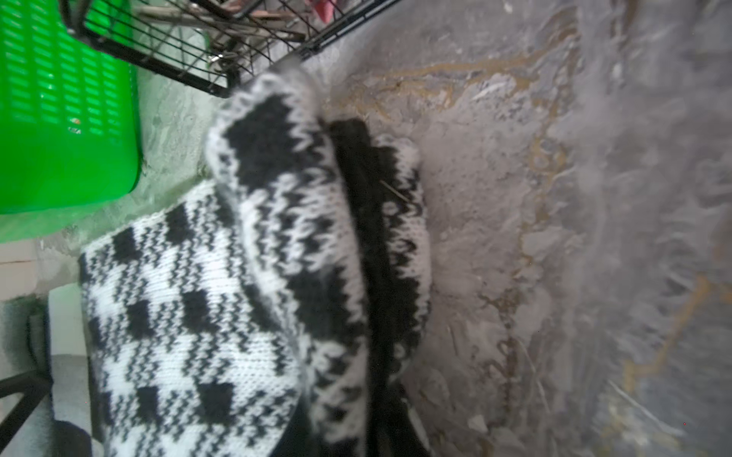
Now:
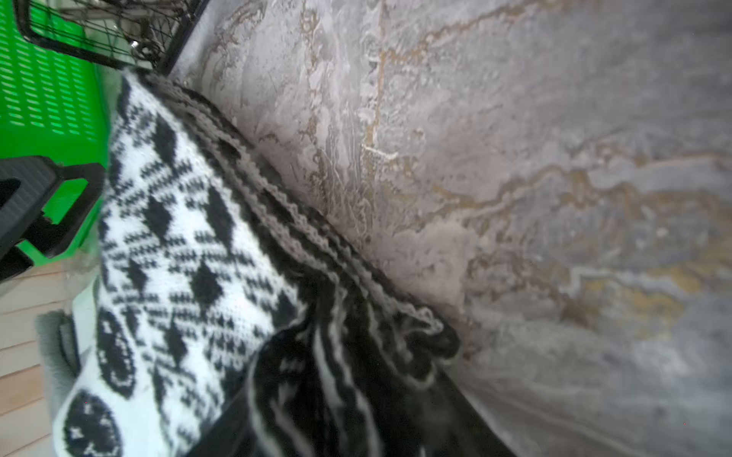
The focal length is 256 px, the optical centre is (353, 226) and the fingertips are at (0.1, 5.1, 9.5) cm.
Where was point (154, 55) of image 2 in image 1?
[234, 70]
